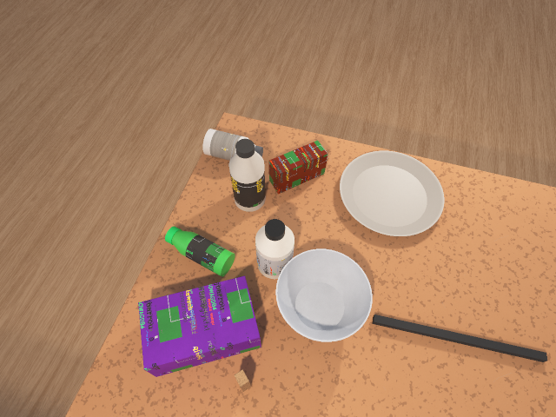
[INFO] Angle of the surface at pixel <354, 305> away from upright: 29 deg
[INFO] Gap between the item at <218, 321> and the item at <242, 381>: 33 millimetres
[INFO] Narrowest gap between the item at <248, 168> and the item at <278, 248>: 81 millimetres
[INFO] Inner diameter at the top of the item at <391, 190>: 192 millimetres
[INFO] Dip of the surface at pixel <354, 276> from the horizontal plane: 67 deg
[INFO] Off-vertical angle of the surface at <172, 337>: 90 deg
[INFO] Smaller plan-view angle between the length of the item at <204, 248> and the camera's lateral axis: 29 deg
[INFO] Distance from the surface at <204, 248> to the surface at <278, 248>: 136 millimetres
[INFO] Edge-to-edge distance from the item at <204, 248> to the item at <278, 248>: 37 millimetres
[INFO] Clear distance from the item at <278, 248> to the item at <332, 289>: 4 millimetres
